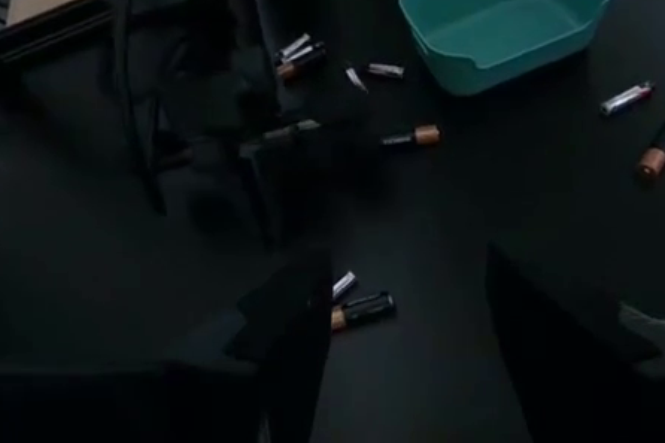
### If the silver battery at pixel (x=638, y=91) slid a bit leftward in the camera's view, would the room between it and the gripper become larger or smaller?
smaller

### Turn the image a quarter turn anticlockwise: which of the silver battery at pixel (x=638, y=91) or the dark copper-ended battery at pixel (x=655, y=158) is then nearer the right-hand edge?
the dark copper-ended battery

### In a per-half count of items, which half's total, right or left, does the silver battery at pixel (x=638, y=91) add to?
right

